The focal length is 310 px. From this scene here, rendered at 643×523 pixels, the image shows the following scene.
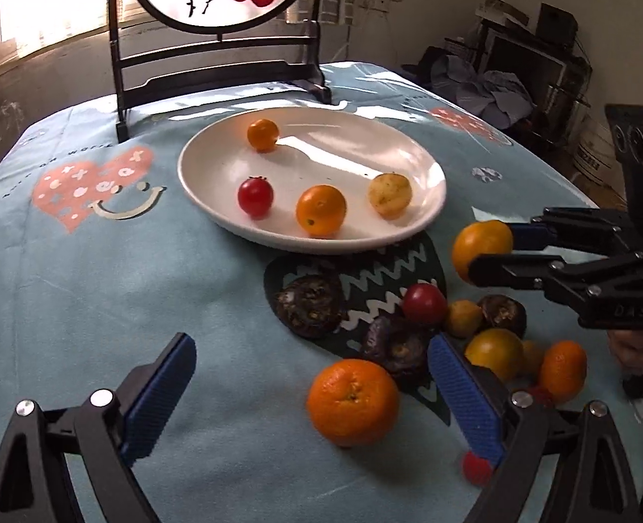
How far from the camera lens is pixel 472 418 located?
0.076 metres

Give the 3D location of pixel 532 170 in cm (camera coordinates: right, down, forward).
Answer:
(34.8, -14.4, 40.2)

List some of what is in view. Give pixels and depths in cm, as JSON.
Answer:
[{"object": "tablecloth", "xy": [60, 282], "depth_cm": 17.5}, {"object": "mandarin", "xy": [353, 401], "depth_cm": 12.9}]

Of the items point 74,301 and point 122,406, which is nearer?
point 122,406

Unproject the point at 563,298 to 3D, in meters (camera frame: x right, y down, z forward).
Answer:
(0.115, 0.019, 0.112)

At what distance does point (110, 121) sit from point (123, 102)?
7.1 centimetres

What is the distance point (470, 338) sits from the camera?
194 mm

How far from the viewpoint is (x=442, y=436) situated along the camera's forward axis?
15.0 cm

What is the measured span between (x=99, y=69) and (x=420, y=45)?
1406mm

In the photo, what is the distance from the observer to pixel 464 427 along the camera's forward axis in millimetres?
79

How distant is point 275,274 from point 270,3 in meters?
0.444

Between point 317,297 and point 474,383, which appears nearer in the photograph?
point 474,383

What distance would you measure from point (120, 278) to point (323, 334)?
0.499 ft

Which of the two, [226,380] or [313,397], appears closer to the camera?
[313,397]

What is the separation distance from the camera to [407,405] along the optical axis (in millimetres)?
163

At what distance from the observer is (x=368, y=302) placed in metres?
0.213

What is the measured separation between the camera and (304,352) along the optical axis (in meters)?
0.182

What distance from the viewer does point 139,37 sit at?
0.683 metres
